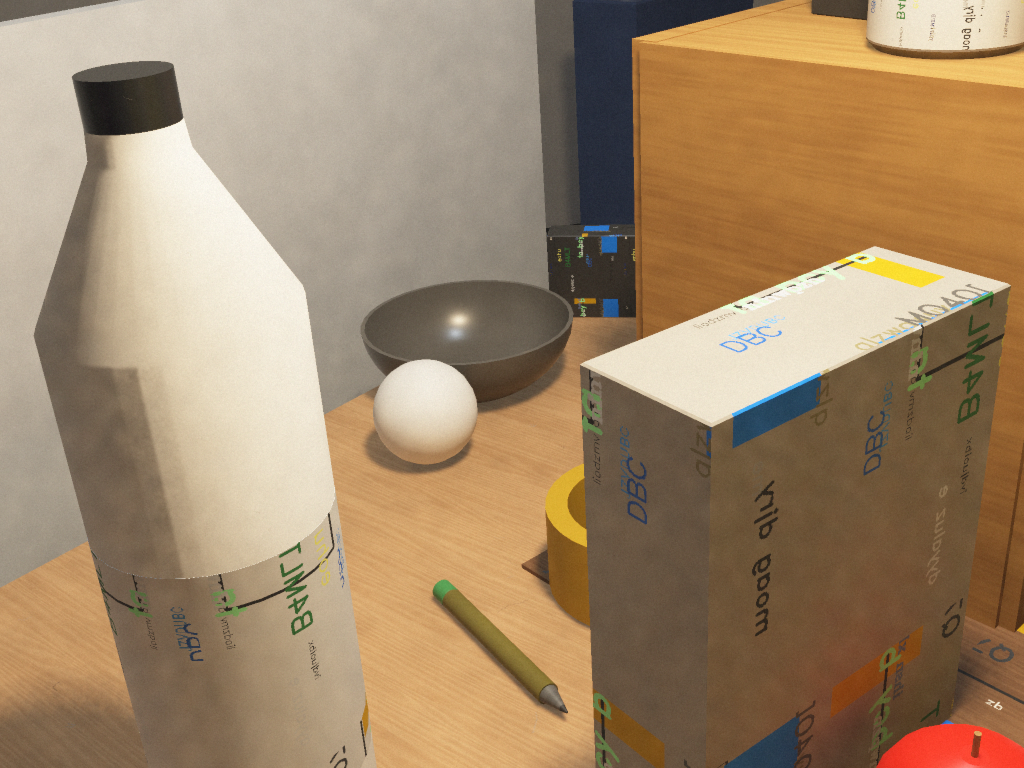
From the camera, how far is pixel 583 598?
22.97 inches

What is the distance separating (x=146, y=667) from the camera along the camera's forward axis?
0.407 metres

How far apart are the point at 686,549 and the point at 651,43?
0.322 meters

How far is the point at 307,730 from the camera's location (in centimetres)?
42.6

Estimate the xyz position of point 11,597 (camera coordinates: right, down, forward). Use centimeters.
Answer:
(-27.8, 11.9, 64.6)

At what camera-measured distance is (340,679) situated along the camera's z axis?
1.428 ft

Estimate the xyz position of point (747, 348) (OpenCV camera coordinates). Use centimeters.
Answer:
(7.9, -1.2, 38.8)

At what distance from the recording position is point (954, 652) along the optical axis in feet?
1.627

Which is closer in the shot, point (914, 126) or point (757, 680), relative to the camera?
point (757, 680)

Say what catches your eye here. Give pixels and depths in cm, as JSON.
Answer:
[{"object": "box", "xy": [789, 517], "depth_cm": 38.4}]

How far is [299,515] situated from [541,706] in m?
0.200

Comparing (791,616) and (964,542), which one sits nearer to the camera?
(791,616)

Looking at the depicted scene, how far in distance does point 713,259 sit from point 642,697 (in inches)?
10.74

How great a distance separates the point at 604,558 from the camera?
41.3 cm

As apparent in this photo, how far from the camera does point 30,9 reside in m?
2.691

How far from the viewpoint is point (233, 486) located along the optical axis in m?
0.373

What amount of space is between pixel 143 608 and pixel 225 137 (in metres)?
0.539

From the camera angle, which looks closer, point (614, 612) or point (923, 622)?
point (614, 612)
